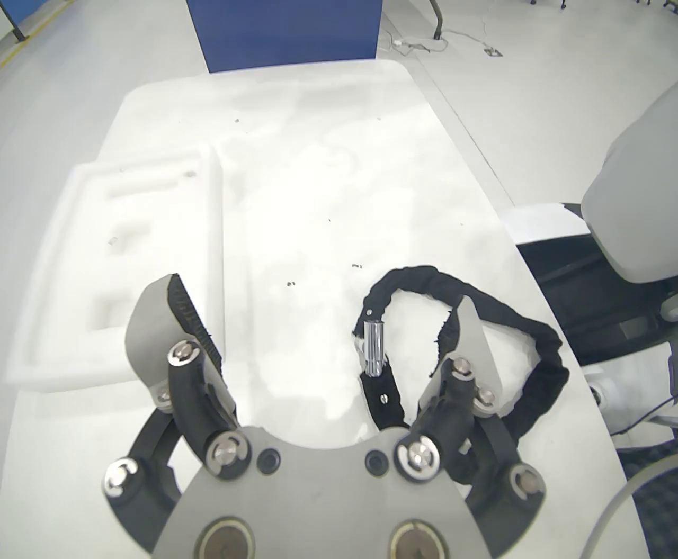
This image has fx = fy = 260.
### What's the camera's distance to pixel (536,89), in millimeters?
1621 millimeters.

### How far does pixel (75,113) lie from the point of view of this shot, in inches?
59.0 inches.

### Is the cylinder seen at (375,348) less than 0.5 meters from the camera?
Yes.

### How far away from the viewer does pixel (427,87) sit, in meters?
1.614 meters.

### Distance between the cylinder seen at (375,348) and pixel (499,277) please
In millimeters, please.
189 millimeters.

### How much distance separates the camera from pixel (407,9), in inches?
85.7 inches.

